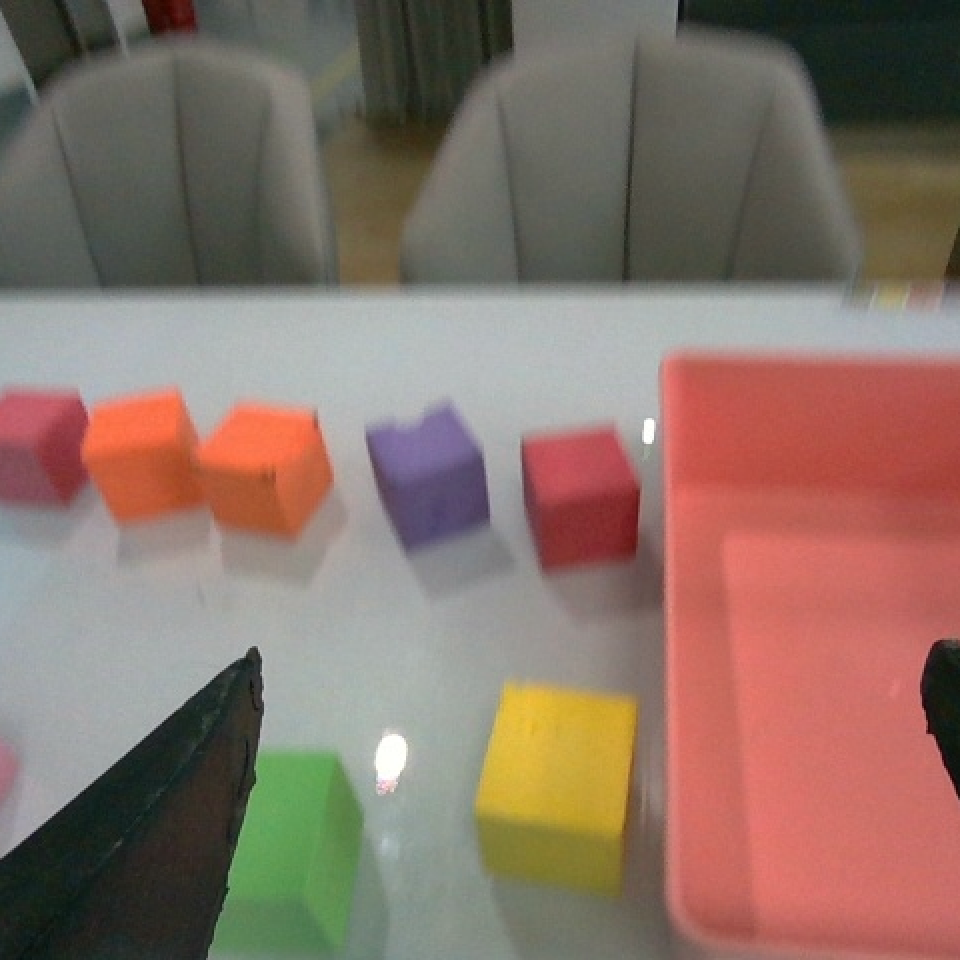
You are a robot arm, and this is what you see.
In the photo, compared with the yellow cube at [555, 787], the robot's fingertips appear higher.
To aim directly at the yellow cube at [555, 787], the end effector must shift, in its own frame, down.
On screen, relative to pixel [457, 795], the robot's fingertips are higher.
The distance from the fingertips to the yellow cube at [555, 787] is 10.0 inches.
